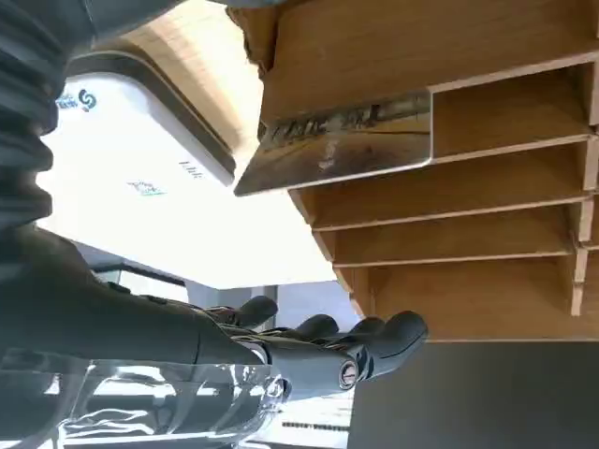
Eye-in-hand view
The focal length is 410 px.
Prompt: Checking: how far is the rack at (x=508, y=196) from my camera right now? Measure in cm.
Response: 14

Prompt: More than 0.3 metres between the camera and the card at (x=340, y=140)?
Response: Nope.

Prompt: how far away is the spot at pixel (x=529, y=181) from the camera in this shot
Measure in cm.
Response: 14

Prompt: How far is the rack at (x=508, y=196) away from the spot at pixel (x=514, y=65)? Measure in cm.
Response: 5

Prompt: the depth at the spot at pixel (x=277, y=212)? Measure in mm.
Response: 405

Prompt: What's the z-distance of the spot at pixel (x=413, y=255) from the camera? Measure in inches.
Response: 7

